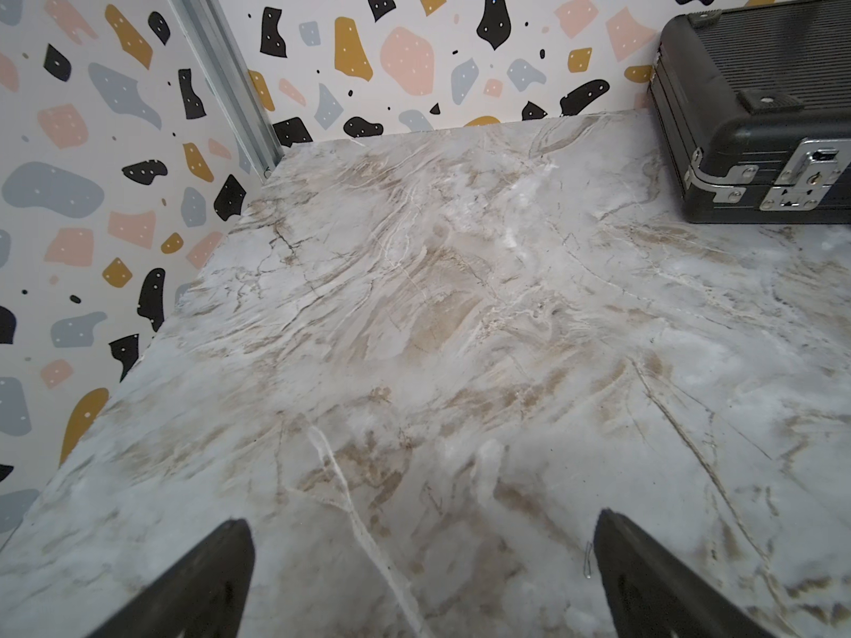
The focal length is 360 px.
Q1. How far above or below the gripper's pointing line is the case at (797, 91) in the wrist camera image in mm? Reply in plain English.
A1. Approximately 110 mm up.

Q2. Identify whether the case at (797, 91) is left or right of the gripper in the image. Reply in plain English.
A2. Easy: right.

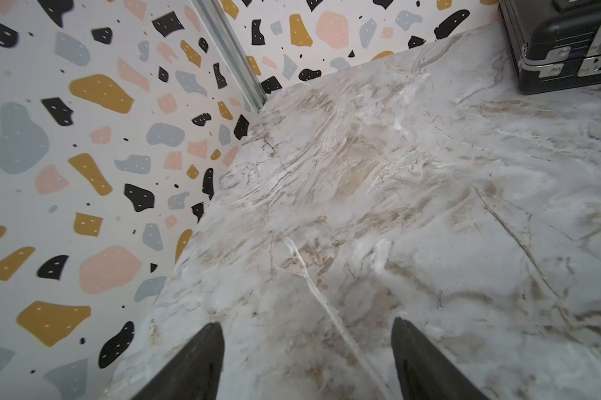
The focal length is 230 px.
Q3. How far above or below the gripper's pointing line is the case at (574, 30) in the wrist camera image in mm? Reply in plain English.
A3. Approximately 118 mm up.

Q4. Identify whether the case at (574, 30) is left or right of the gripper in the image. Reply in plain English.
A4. Easy: right.

